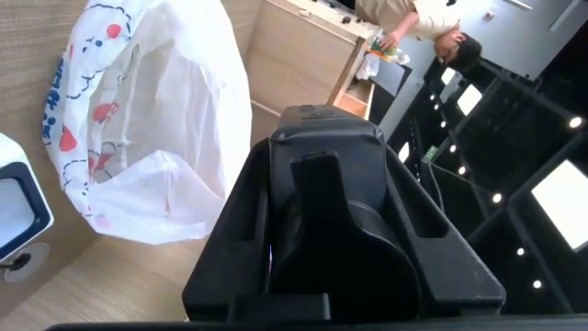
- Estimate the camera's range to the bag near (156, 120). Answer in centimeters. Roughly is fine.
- 49 centimeters
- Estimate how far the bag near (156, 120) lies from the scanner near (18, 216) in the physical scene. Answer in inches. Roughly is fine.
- 10 inches
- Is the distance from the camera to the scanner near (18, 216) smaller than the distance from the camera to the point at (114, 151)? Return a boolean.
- true
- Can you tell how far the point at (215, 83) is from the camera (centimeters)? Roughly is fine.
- 39 centimeters
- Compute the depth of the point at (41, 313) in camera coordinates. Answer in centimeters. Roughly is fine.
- 41 centimeters
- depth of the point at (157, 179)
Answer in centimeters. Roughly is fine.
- 47 centimeters
